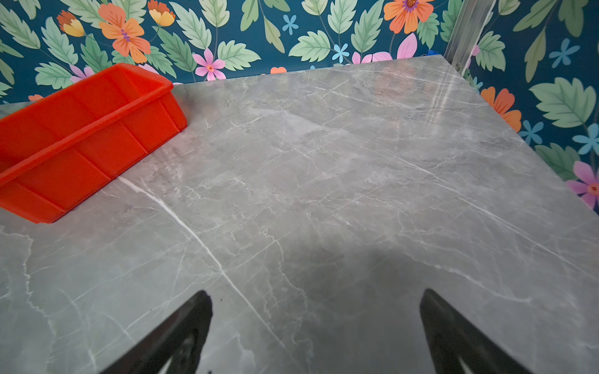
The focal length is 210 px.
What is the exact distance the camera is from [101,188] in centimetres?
24.8

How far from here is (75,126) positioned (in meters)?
0.29

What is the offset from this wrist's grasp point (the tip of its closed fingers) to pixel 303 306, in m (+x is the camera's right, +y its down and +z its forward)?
(-0.001, 0.034, 0.060)

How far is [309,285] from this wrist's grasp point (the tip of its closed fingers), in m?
0.07

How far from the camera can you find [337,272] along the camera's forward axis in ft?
0.55

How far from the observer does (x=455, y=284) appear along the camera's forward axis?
15.5 cm

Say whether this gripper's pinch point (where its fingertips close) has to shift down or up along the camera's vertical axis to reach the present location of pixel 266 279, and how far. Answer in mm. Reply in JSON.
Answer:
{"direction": "down", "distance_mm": 21}

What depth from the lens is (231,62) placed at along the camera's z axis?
15.71 inches

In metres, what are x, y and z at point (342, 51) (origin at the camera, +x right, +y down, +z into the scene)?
(0.073, -0.230, 0.391)

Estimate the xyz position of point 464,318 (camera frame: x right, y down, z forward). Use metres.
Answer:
(0.056, 0.044, 0.073)

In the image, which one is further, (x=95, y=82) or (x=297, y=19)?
(x=297, y=19)

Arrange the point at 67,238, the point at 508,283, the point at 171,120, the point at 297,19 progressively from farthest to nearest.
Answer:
1. the point at 297,19
2. the point at 171,120
3. the point at 67,238
4. the point at 508,283

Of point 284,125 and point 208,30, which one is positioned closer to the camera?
point 284,125

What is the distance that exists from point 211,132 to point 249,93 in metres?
0.10

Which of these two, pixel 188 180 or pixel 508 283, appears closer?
pixel 508 283

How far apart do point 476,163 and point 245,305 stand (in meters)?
0.26

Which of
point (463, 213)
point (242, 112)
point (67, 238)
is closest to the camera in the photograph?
point (463, 213)

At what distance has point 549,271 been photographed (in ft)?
0.51

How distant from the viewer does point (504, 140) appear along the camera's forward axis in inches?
9.47

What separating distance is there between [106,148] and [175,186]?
85mm

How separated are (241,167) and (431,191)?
0.21 meters

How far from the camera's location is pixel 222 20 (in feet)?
1.16

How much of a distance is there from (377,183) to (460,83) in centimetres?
24.0

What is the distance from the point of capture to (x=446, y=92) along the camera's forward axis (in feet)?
1.02

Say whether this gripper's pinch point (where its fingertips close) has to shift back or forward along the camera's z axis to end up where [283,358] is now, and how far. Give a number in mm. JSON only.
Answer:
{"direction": "forward", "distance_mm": 43}

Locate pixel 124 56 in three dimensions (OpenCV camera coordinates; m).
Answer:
(-0.333, -0.220, 0.387)

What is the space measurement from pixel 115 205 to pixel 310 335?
243 millimetres
